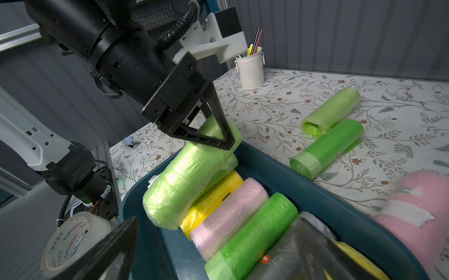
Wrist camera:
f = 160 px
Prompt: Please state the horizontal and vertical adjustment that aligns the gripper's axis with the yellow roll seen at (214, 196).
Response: left by 7 mm, then down by 116 mm

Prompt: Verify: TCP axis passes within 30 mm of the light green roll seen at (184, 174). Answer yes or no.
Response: no

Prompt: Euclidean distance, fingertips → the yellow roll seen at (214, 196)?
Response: approx. 179 mm

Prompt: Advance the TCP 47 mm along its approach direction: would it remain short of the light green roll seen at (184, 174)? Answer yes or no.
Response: yes

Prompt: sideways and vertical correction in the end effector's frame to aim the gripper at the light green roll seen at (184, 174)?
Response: left by 37 mm, then down by 22 mm

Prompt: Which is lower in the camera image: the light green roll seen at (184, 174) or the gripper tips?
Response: the gripper tips

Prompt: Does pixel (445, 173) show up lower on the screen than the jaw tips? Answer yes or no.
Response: no

